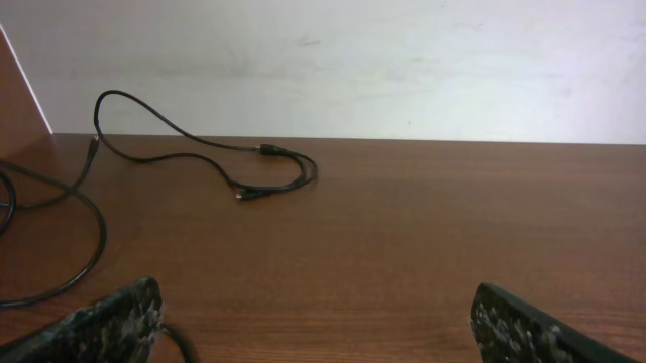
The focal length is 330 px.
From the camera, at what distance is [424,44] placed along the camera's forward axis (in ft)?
1.79

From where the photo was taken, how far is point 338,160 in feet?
1.80

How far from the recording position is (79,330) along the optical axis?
0.206 ft

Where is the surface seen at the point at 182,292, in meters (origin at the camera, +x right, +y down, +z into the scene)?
(-0.135, 0.105, 0.310)

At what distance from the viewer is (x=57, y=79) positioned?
23.41 inches

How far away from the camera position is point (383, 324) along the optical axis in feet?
0.93

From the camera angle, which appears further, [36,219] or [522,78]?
[522,78]

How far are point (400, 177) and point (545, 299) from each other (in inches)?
9.69

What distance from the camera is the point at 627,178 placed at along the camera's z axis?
0.50 meters

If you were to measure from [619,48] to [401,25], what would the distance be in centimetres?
36.5

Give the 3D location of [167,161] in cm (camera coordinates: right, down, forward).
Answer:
(-26.2, -3.4, 54.4)

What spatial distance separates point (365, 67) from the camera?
566 millimetres

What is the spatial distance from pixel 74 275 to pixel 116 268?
0.04 m

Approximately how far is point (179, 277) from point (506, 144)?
587mm

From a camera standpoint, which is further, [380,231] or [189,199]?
[189,199]

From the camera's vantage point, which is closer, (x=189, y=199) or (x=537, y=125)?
(x=189, y=199)

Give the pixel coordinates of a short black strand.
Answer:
(186, 343)

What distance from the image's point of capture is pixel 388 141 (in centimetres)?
61.6
